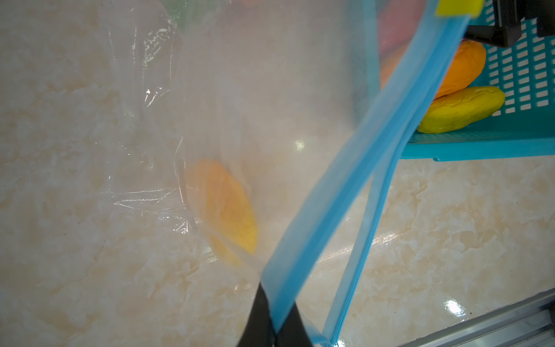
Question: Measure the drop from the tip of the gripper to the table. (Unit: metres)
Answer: 0.18

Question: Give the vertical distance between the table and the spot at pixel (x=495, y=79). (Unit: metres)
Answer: 0.03

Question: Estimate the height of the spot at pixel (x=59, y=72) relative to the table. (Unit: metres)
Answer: 0.00

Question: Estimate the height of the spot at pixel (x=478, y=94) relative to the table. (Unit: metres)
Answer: 0.06

